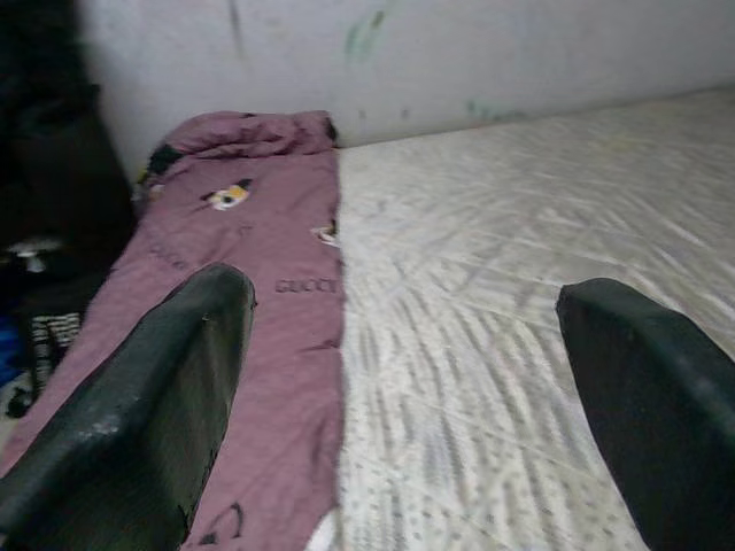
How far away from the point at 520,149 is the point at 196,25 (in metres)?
0.838

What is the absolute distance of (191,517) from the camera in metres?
0.074

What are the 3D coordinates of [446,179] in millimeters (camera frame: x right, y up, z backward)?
(179, 204, -1047)

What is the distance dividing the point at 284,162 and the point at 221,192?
0.177 metres

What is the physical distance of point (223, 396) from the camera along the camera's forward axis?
84mm

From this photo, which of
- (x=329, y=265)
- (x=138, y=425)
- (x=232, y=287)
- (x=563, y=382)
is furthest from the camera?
(x=329, y=265)

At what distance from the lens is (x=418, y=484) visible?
474 millimetres

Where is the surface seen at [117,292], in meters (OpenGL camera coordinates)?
(-0.433, -0.037, -0.816)

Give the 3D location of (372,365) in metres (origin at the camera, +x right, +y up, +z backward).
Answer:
(0.008, -0.125, -0.617)

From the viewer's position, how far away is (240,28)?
114.0 centimetres

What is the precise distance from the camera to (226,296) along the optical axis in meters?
0.084

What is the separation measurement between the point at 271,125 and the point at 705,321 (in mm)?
992

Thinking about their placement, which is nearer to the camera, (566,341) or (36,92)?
(566,341)

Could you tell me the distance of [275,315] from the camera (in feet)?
2.301

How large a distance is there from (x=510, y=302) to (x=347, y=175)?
596 mm

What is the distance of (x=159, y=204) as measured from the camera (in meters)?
1.069

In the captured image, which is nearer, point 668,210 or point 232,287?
point 232,287

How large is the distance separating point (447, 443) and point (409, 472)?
5.3 centimetres

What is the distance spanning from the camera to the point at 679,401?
65mm

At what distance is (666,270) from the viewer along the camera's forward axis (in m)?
0.697

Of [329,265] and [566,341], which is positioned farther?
[329,265]

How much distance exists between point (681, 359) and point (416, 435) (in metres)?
0.487

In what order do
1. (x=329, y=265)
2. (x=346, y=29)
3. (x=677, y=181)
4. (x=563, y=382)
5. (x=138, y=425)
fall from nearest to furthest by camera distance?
(x=138, y=425), (x=563, y=382), (x=329, y=265), (x=677, y=181), (x=346, y=29)
